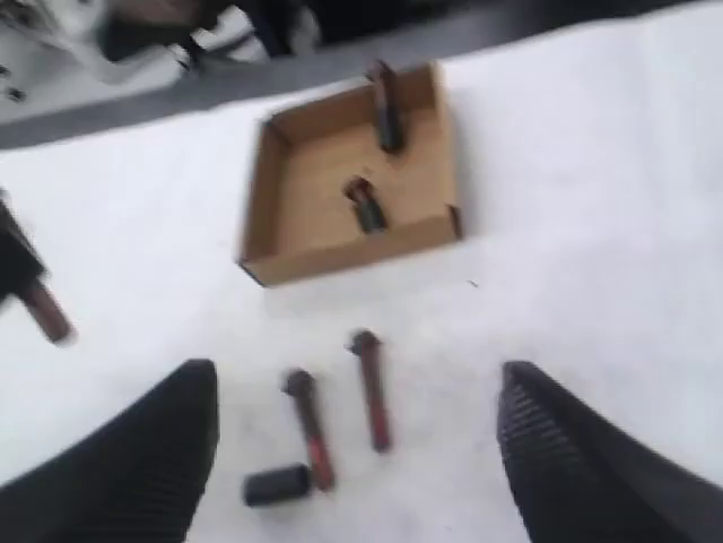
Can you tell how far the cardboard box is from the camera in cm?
About 43.0 cm.
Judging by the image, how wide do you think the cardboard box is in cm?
About 15.8 cm.
